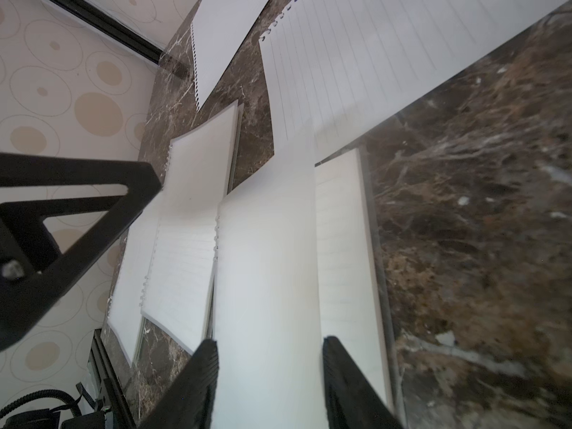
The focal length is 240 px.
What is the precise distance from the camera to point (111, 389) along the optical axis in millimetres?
398

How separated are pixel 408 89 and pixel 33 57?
78.5 centimetres

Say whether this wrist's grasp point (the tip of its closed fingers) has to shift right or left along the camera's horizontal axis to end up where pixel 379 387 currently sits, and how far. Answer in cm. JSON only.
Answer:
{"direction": "right", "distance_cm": 5.2}

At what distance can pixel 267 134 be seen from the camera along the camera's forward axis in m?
0.230

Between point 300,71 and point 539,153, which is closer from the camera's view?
point 539,153

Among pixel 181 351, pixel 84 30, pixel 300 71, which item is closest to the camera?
pixel 300 71

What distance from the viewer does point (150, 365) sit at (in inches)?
12.41

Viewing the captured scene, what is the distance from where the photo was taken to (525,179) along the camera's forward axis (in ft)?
0.341

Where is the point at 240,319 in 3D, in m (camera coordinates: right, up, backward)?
(-0.040, -0.083, -0.202)

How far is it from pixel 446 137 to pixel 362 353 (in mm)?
112

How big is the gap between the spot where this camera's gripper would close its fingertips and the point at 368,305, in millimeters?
64

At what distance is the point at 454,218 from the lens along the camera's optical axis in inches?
4.63

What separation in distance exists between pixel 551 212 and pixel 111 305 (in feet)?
2.031

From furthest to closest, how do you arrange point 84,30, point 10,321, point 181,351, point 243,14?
point 84,30
point 243,14
point 181,351
point 10,321

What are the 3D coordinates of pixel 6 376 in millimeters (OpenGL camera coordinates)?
(-601, -324, -473)

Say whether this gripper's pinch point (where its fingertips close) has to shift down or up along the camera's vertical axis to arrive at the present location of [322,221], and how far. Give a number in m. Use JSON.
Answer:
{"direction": "up", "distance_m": 0.046}

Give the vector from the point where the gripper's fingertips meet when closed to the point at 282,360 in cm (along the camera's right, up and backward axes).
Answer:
(0.3, -4.3, -7.0)

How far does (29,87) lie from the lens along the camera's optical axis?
0.498 meters

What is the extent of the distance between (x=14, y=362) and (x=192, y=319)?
0.576 meters

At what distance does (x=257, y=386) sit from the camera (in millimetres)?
176

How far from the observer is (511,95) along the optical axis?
112 mm

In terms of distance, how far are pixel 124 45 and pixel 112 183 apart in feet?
2.484

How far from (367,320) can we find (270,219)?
3.94 inches

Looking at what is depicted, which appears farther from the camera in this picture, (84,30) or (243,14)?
(84,30)

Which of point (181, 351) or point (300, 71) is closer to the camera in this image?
point (300, 71)

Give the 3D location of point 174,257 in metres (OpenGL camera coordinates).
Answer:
(-0.150, -0.054, -0.313)

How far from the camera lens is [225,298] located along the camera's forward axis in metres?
0.222
